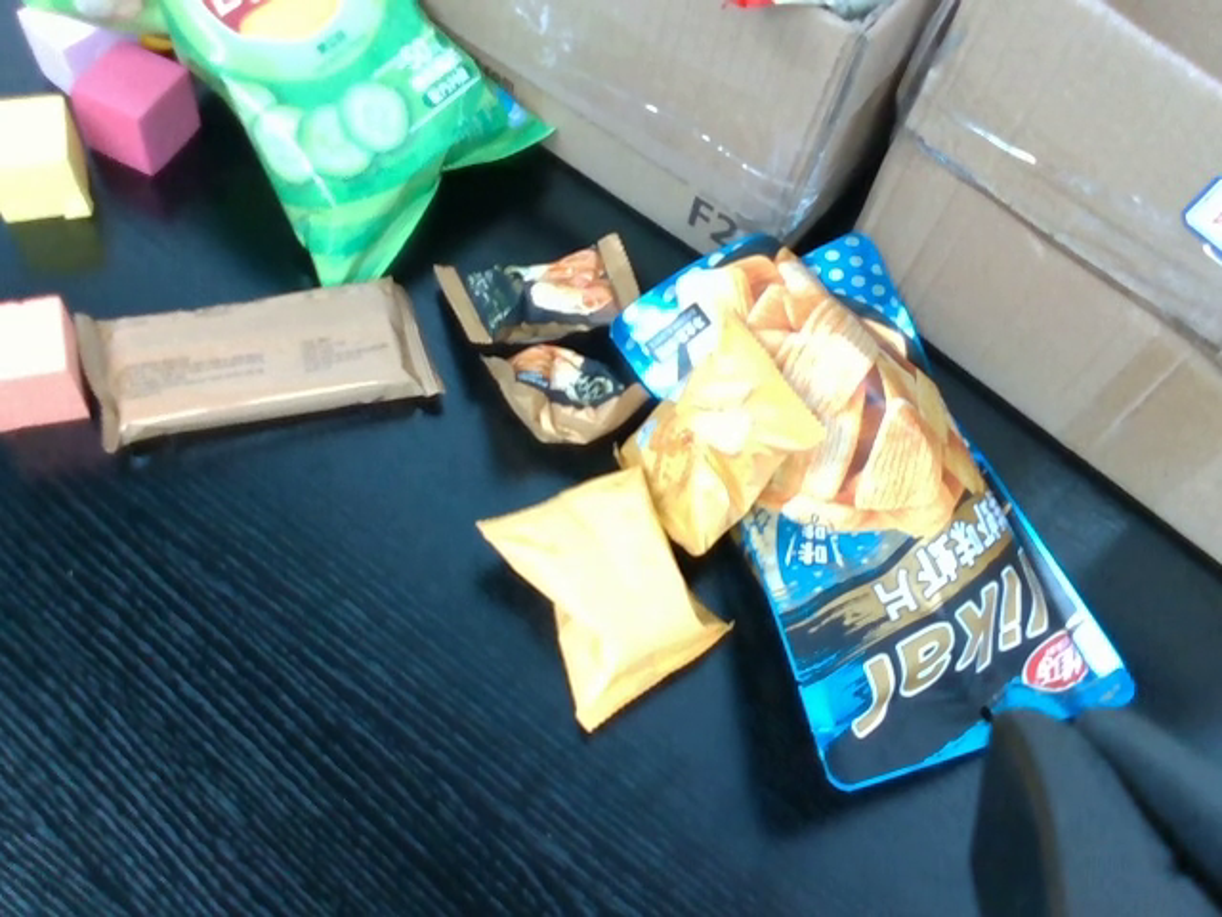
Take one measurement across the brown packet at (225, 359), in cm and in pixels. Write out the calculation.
True size ≈ 13.1 cm
Endpoints: (91, 383), (416, 327)
Size in the image = √((416 − 91)² + (383 − 327)²) = 330 px
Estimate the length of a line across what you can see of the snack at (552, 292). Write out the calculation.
True size ≈ 8.4 cm
Endpoints: (452, 311), (634, 278)
Size in the image = √((634 − 452)² + (311 − 278)²) = 185 px
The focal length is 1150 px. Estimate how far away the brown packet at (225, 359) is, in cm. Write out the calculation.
Depth = focal length × true size ÷ size in the image = 1150 × 13.1 ÷ 330 = 45.7 cm
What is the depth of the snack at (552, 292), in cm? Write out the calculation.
Depth = focal length × true size ÷ size in the image = 1150 × 8.4 ÷ 185 = 52.2 cm
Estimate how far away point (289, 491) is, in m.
0.47
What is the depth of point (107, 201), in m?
0.52
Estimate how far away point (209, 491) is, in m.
0.46
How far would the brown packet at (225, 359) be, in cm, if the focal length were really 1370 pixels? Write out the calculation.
Depth = focal length × true size ÷ size in the image = 1370 × 13.1 ÷ 330 = 54.4 cm
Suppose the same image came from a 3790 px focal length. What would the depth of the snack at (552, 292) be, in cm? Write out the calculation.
Depth = focal length × true size ÷ size in the image = 3790 × 8.4 ÷ 185 = 172.1 cm
